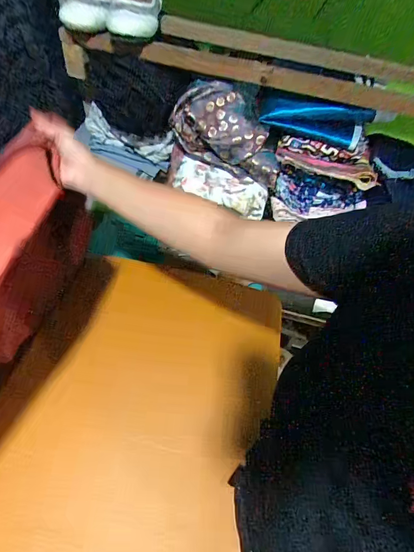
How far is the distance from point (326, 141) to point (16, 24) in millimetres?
605

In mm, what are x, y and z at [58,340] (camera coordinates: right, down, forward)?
(-329, 143, 738)

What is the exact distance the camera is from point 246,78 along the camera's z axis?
1.944ft

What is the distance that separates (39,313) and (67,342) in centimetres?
8.9

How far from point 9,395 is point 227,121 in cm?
67.8

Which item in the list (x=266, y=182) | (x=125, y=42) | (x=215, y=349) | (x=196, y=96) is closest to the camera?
(x=125, y=42)

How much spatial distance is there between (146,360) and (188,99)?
0.56m

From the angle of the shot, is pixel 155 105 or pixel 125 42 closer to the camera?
pixel 125 42

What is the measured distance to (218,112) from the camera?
0.61 m

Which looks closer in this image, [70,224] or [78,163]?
[78,163]

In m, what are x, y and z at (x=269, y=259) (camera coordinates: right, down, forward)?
(0.068, -0.018, 0.363)

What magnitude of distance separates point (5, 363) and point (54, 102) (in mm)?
566

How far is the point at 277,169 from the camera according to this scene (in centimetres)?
66.0

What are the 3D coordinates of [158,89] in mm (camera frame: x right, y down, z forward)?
(-92, -356, 637)

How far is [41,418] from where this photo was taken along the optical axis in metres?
0.68

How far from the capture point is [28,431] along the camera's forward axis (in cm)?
65.3

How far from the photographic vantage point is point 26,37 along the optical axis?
2.032ft

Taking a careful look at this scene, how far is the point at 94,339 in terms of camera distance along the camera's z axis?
760 millimetres

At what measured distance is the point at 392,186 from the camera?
0.69 metres

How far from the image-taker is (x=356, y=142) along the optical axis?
2.062 feet

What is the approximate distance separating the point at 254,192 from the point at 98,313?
0.45 m

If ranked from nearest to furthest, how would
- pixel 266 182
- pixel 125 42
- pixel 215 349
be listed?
pixel 125 42, pixel 266 182, pixel 215 349

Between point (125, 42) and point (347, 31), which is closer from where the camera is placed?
point (125, 42)
